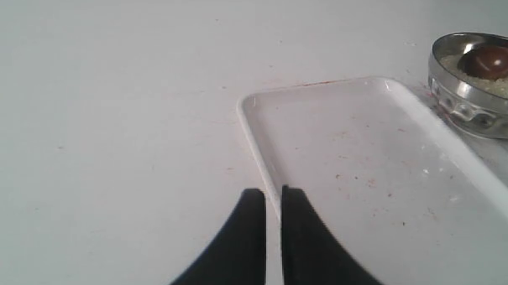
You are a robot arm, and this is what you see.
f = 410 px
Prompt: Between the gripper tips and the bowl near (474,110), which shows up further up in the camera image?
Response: The bowl near (474,110)

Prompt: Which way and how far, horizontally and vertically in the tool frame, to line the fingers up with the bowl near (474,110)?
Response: Right 21.3 centimetres, down 8.2 centimetres

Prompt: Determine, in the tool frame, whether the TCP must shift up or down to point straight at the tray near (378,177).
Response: Down

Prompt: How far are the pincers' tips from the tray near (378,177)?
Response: ~30.4 centimetres

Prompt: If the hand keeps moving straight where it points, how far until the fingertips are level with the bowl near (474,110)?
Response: ~30.2 centimetres

